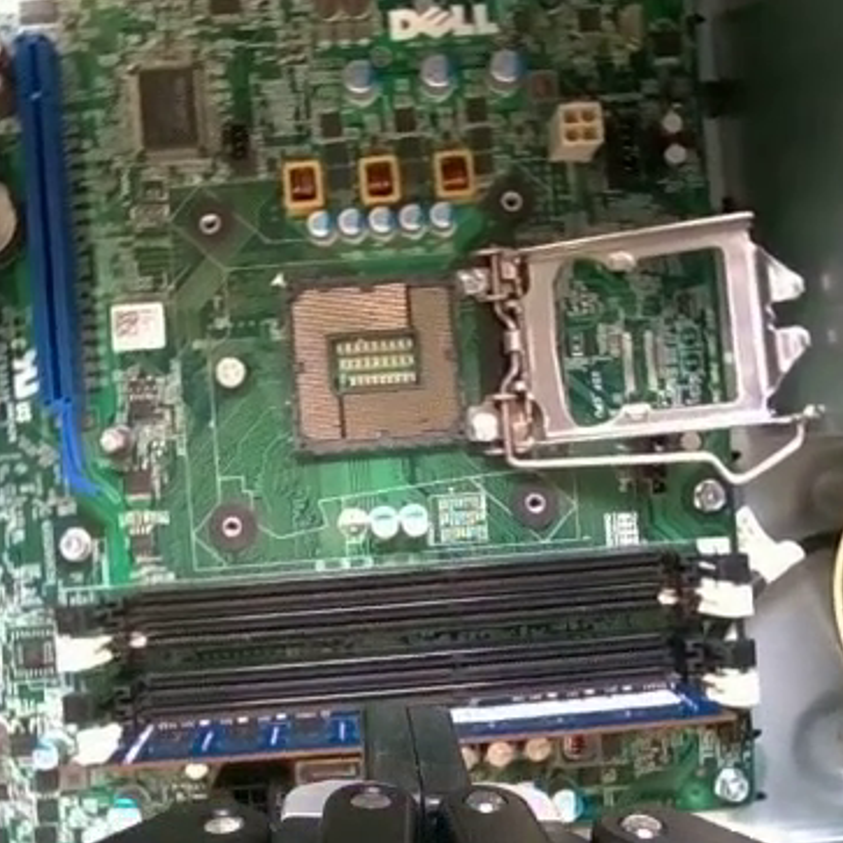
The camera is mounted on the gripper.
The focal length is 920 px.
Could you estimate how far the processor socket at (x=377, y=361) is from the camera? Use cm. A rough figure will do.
About 23 centimetres
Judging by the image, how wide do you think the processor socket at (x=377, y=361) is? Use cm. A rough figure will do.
About 4 centimetres
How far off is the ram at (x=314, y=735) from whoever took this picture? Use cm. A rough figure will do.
About 21 centimetres
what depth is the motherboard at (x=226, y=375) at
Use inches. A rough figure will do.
About 9 inches
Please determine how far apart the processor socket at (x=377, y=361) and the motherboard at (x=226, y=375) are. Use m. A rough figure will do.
About 0.04 metres
